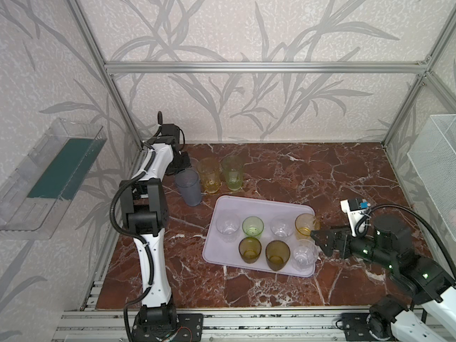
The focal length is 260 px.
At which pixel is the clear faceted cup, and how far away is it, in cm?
(228, 223), 89.8 cm
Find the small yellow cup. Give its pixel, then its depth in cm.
(303, 227), 92.9 cm
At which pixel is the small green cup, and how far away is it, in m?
(252, 225), 0.930 m
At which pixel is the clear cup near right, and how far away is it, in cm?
(281, 228), 95.5 cm
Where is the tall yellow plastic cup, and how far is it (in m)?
(211, 176), 0.998 m
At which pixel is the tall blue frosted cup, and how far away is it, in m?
(189, 185), 0.915 m
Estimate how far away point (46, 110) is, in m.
0.721
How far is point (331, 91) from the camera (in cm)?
107.6
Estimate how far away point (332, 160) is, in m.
1.190
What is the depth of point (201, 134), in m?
1.253
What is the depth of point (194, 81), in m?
1.036
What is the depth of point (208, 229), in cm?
94.3
